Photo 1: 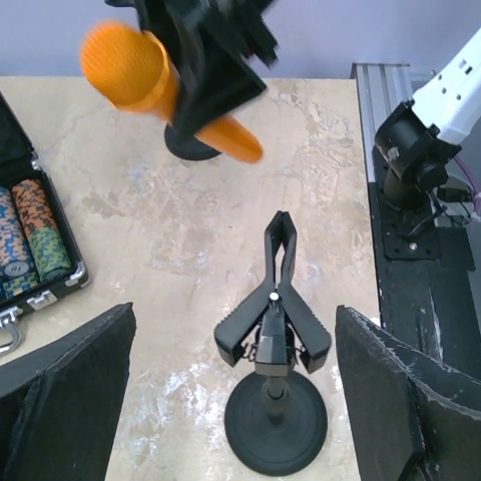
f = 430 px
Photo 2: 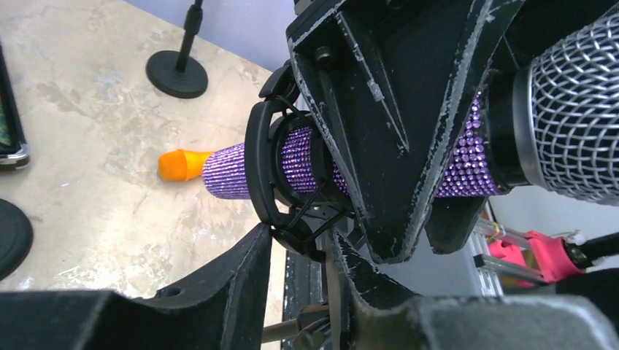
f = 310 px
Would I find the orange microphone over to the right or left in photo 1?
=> left
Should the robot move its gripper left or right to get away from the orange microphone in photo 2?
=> right
